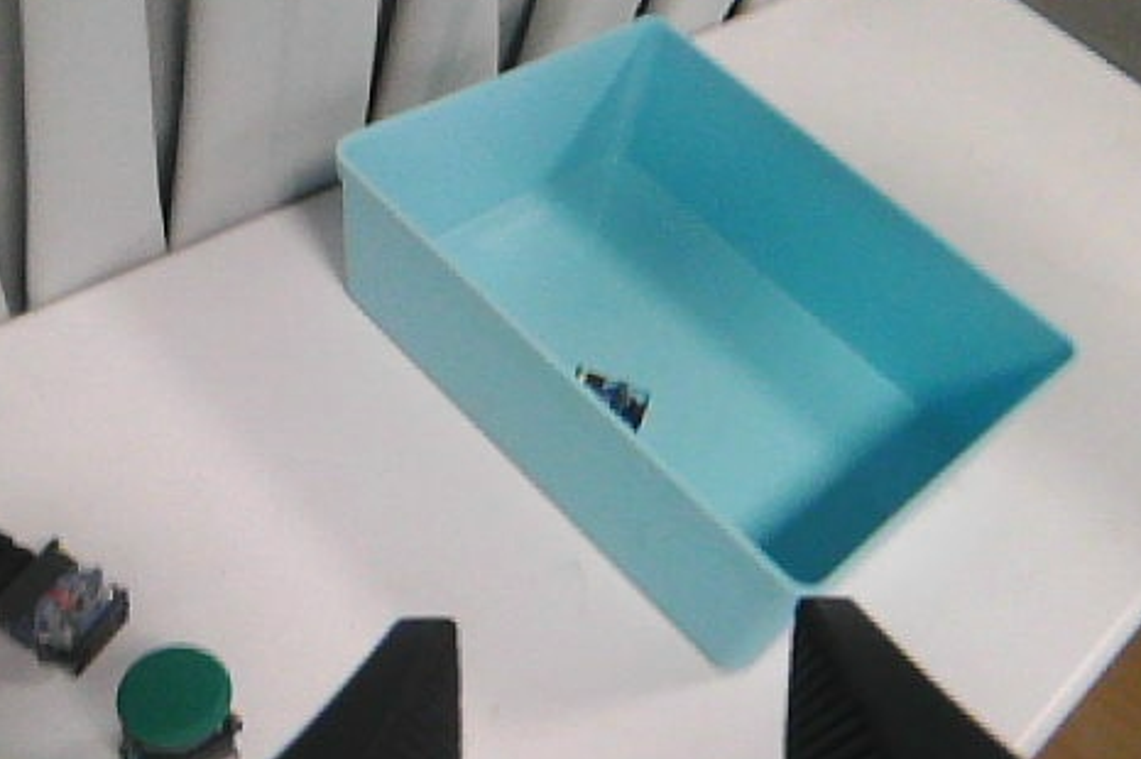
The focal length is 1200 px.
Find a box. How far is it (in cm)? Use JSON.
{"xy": [510, 348], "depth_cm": 55.4}
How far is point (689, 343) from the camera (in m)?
0.685
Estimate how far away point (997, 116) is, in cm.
93.4
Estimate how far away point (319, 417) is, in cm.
60.2
